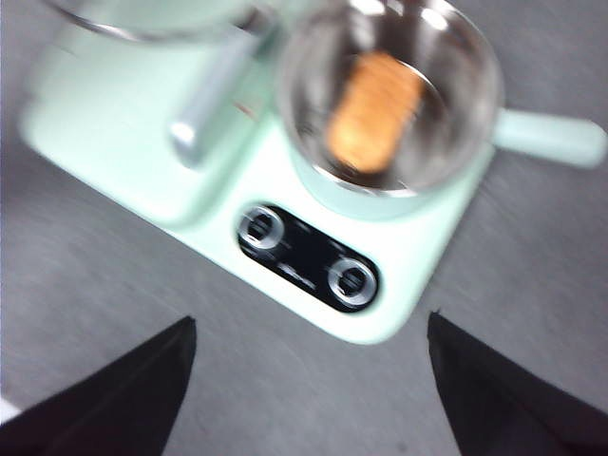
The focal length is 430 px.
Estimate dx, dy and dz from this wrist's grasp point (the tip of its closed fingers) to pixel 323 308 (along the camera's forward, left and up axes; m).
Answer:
(0.231, -0.009, -0.038)

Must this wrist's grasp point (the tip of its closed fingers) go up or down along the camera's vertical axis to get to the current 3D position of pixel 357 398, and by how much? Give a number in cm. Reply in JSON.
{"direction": "down", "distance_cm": 12.5}

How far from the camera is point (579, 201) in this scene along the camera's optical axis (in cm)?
42.4

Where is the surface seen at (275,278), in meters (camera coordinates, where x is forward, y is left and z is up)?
(0.361, 0.030, -0.044)

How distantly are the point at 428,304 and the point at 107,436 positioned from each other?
14.15 inches

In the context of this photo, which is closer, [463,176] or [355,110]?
[355,110]

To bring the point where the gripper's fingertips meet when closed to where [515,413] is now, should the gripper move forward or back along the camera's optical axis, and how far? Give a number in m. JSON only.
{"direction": "back", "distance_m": 0.044}

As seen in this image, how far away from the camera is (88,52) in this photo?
386mm

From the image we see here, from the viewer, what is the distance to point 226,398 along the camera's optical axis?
15.42 inches

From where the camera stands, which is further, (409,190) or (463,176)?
(463,176)

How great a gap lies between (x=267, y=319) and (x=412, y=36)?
0.272m

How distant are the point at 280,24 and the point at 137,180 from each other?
0.172 metres

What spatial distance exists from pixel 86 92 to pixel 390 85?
10.31 inches

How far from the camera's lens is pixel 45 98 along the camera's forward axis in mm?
377

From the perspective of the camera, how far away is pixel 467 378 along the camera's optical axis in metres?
0.096

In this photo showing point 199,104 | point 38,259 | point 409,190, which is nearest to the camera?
point 409,190

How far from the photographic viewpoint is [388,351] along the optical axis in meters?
0.396

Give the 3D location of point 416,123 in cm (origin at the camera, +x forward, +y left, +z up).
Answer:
(33.1, -8.1, 8.0)

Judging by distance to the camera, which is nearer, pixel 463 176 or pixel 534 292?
pixel 463 176

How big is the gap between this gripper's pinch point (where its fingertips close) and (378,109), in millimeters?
215

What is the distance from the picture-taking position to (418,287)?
14.00 inches

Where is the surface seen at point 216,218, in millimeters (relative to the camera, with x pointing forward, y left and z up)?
(375, 84, 8)

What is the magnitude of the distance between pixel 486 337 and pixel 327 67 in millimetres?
277

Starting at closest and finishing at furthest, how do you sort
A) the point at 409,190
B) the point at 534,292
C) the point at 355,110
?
the point at 409,190, the point at 355,110, the point at 534,292

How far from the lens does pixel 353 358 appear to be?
0.396 m

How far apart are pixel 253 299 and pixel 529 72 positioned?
0.375 meters

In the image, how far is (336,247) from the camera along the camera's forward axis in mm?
363
